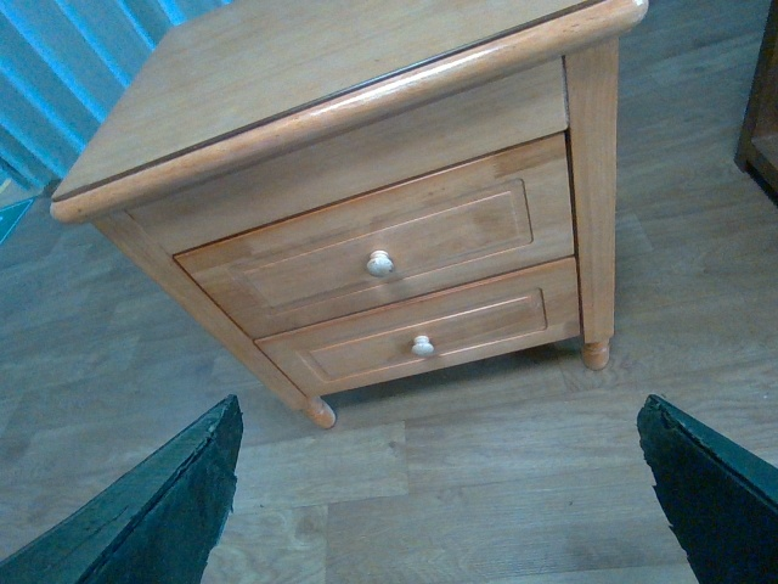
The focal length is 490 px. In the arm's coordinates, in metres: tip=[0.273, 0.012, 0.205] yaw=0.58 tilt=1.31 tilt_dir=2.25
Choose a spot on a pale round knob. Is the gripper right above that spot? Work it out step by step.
Pale round knob: at (379, 264)
Where the gripper would land: below the image
Gap right in the image ≈ -0.092 m
Gap up in the image ≈ 0.284 m
Image right, in the arm's axes = (cos(yaw), sin(yaw)) = (cos(0.58), sin(0.58)) = (0.836, 0.548)
Image up, in the arm's axes = (-sin(yaw), cos(yaw)) = (-0.548, 0.836)
Move = gap right · image right + gap up · image up = -0.092 · (0.836, 0.548) + 0.284 · (-0.548, 0.836) = (-0.233, 0.187) m
Target = tip + move = (0.273, 0.012) + (-0.233, 0.187) = (0.040, 0.199) m
Length of the move = √((-0.233)² + 0.187²) = 0.299 m
Lined up (within 0.02 m)? 0.299 ≥ 0.02, so no
